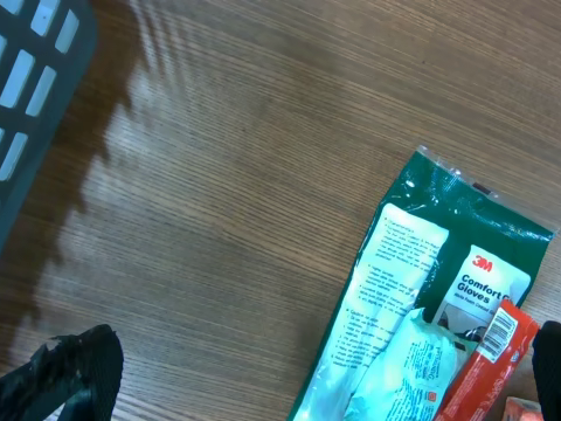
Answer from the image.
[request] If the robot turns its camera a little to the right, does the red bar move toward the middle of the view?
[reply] Yes
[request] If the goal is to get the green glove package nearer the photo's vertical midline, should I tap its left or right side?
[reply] Right
